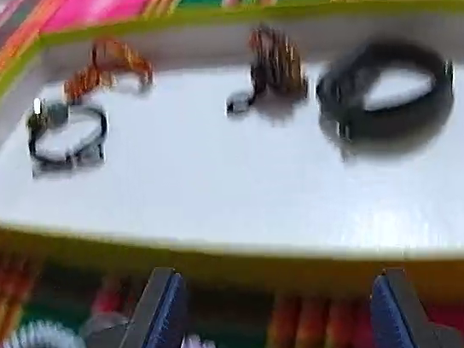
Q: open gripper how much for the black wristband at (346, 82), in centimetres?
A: About 6.1 centimetres, judging by the image.
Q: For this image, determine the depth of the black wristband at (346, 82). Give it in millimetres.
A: I'd say 243 millimetres.
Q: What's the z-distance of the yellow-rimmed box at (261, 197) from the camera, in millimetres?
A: Depth: 221 millimetres.
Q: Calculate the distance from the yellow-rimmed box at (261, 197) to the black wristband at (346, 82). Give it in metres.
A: Somewhere around 0.068 metres.
